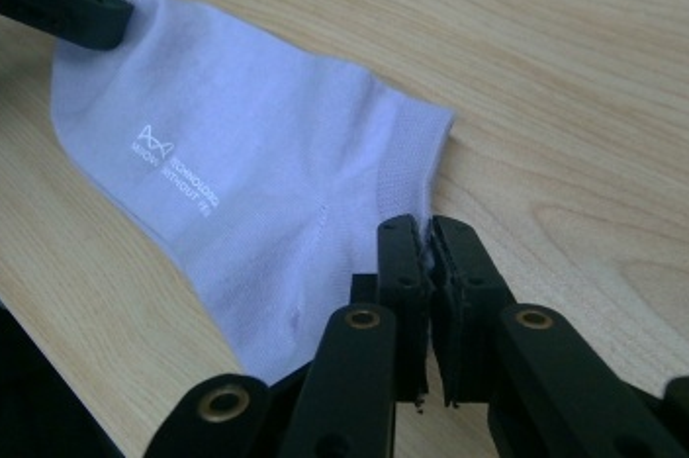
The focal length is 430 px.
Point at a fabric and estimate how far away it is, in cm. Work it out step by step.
Location: (255, 149)
Opposite edges: (147, 232), (351, 64)
Apparent size = √((351 - 147)² + (232 - 64)²) = 264 px
True size ≈ 9.0 cm
Depth = focal length · true size / apparent size = 430 · 9.0 / 264 = 14.7 cm
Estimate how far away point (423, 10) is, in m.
0.16
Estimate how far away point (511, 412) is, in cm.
6.7
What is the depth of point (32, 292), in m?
0.15
